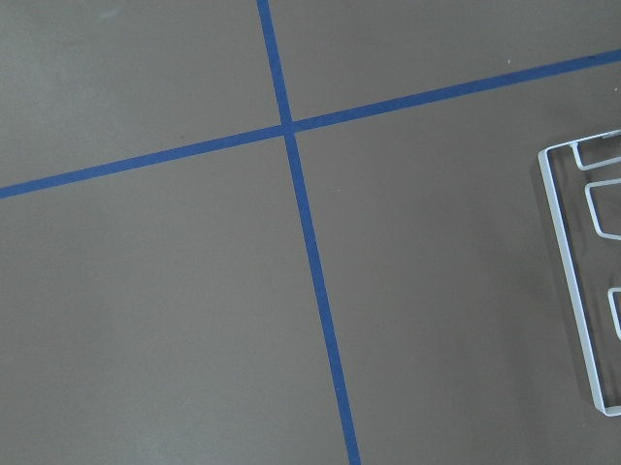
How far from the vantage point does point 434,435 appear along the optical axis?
39.7 cm

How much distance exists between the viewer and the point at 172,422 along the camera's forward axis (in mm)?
418

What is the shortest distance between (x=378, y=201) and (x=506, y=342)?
165 mm

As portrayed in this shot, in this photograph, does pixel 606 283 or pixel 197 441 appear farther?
pixel 197 441

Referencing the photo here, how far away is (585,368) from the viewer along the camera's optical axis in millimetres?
383

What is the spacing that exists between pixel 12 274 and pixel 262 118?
0.284 meters

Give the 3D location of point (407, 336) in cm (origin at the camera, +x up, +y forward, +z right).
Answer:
(-9.1, 39.8, 8.5)

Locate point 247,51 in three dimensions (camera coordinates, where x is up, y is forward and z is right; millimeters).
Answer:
(167, 411, -57)

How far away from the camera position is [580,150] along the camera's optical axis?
383 millimetres

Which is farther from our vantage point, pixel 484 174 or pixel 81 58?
pixel 81 58

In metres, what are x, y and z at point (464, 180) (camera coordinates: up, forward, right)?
(0.047, 0.393, 0.134)

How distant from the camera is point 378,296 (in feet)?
1.314

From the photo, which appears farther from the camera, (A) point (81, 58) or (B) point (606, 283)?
(A) point (81, 58)

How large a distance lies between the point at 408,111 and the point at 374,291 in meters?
0.162

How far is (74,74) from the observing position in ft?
1.399

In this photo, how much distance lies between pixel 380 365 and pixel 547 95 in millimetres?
276

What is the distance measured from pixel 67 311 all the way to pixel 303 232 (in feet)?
0.778

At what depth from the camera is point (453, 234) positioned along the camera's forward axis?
394 mm

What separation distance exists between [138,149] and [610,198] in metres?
0.421

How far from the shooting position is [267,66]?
16.12 inches

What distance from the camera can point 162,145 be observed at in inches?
16.49
